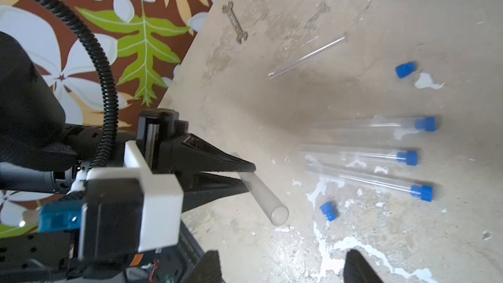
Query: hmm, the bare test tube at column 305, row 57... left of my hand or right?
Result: Right
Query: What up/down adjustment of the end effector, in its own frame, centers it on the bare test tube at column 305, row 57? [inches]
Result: Up: 0.2 inches
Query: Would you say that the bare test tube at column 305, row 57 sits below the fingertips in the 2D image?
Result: No
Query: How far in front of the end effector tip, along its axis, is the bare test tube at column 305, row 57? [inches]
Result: 14.3 inches
